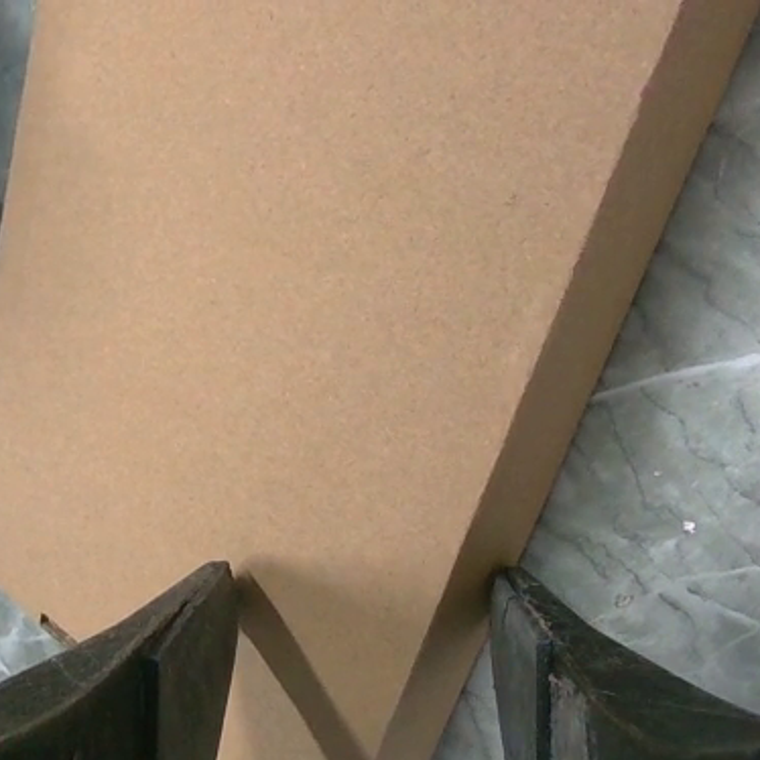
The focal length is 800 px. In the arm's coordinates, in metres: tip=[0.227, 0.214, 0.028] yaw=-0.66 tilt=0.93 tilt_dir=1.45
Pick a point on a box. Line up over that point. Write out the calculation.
Box: at (326, 248)
Going straight down, the gripper lands at: (376, 572)
Gap right in the picture ~ 0.000 m
Gap up in the picture ~ 0.057 m
Picture right, in the arm's axes = (cos(yaw), sin(yaw)) = (cos(-0.66), sin(-0.66)) = (0.790, -0.613)
Picture up, in the arm's axes = (-sin(yaw), cos(yaw)) = (0.613, 0.790)
Move = gap right * picture right + gap up * picture up = 0.000 * (0.790, -0.613) + 0.057 * (0.613, 0.790) = (0.035, 0.045) m
Goal = tip + move = (0.227, 0.214) + (0.035, 0.045) = (0.262, 0.259) m
Length of the move = sqrt(0.035**2 + 0.045**2) = 0.057 m
Already lined up (within 0.02 m)? 0.057 >= 0.02, so no
